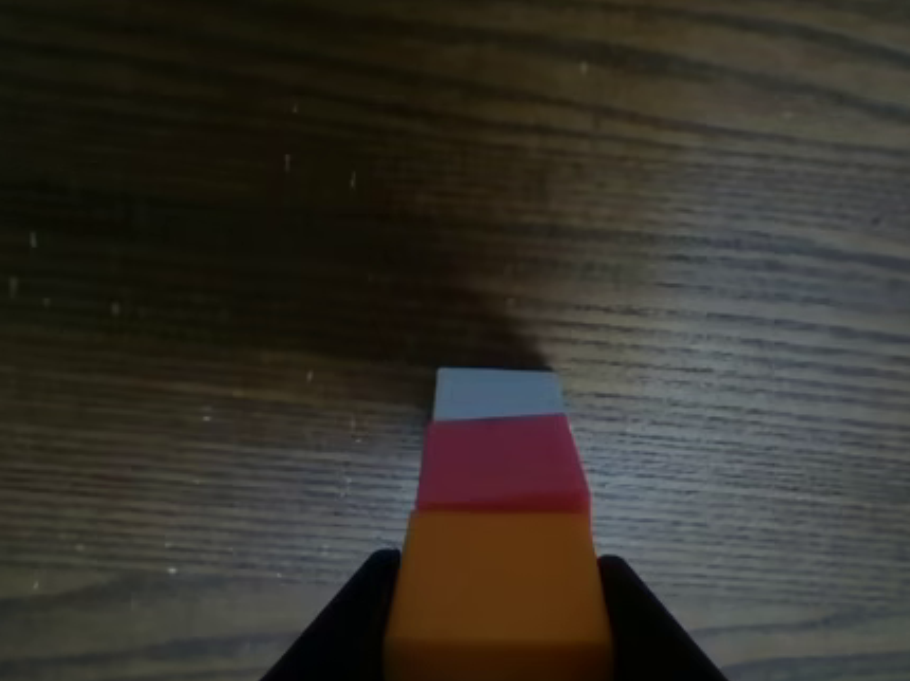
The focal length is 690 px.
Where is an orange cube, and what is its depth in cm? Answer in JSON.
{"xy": [496, 629], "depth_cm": 7.7}
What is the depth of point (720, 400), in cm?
15.3
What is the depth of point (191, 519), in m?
0.16
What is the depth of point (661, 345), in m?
0.15
